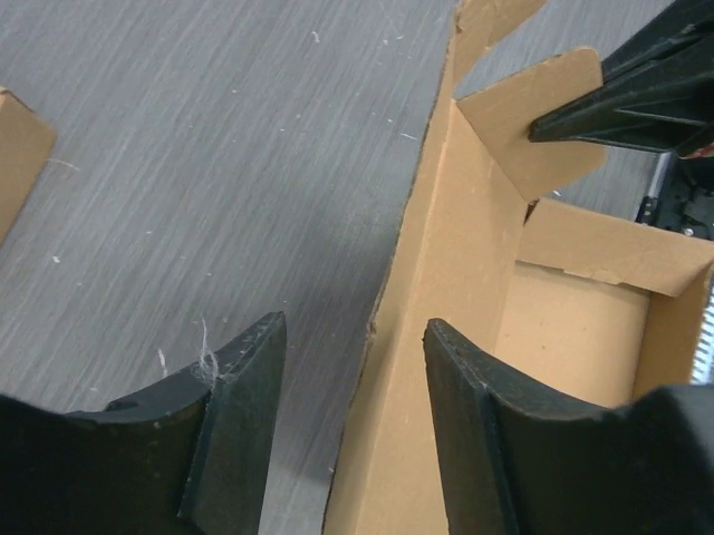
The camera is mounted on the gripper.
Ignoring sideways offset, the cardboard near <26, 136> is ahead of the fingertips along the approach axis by 21.5 cm.
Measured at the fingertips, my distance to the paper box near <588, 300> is 36.5 cm.
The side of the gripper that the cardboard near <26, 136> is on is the left.
